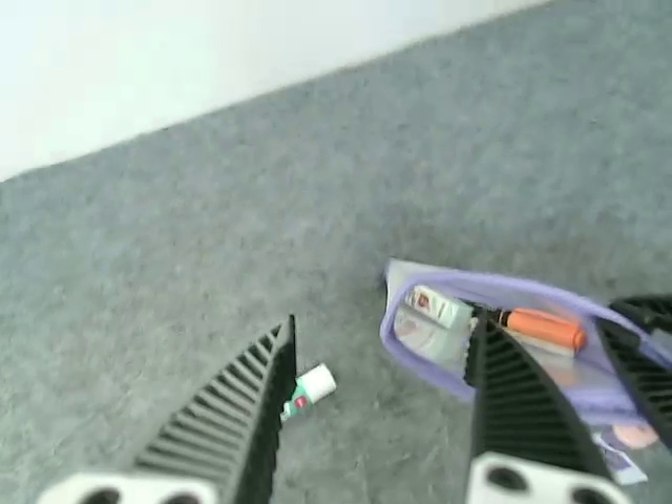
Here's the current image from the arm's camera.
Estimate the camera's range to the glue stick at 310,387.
0.335 m
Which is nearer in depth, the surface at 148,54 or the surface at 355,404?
the surface at 355,404
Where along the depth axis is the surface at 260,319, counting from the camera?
0.374 m
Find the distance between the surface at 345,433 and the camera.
0.335 m
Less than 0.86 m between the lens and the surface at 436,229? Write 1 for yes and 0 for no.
1
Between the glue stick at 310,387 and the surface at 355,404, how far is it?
0.037 m
